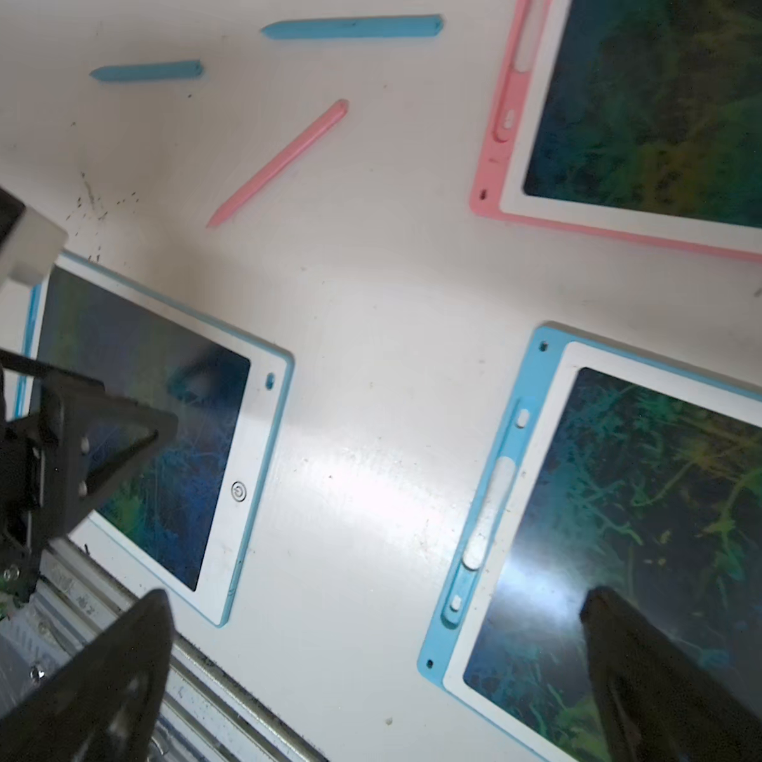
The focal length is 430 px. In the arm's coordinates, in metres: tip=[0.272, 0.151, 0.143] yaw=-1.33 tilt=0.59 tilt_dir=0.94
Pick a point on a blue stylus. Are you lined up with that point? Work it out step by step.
Blue stylus: at (385, 25)
Spot straight below the gripper: (475, 476)
Error right in the picture ~ -0.051 m
Error up in the picture ~ 0.228 m
Picture right, in the arm's axes = (cos(yaw), sin(yaw)) = (cos(-1.33), sin(-1.33)) = (0.238, -0.971)
Picture up, in the arm's axes = (-sin(yaw), cos(yaw)) = (0.971, 0.238)
Move = error right * picture right + error up * picture up = -0.051 * (0.238, -0.971) + 0.228 * (0.971, 0.238) = (0.209, 0.104) m
New position = tip + move = (0.272, 0.151) + (0.209, 0.104) = (0.481, 0.255) m
Distance to move = sqrt(0.209**2 + 0.104**2) = 0.233 m
Lined up (within 0.02 m)? 0.233 >= 0.02, so no
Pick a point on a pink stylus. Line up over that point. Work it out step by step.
Pink stylus: at (331, 117)
Spot straight below the gripper: (475, 476)
Error right in the picture ~ -0.085 m
Error up in the picture ~ 0.189 m
Picture right, in the arm's axes = (cos(yaw), sin(yaw)) = (cos(-1.33), sin(-1.33)) = (0.238, -0.971)
Picture up, in the arm's axes = (-sin(yaw), cos(yaw)) = (0.971, 0.238)
Move = error right * picture right + error up * picture up = -0.085 * (0.238, -0.971) + 0.189 * (0.971, 0.238) = (0.163, 0.128) m
New position = tip + move = (0.272, 0.151) + (0.163, 0.128) = (0.435, 0.279) m
Distance to move = sqrt(0.163**2 + 0.128**2) = 0.207 m
Lined up before moving (within 0.02 m)? 0.207 >= 0.02, so no
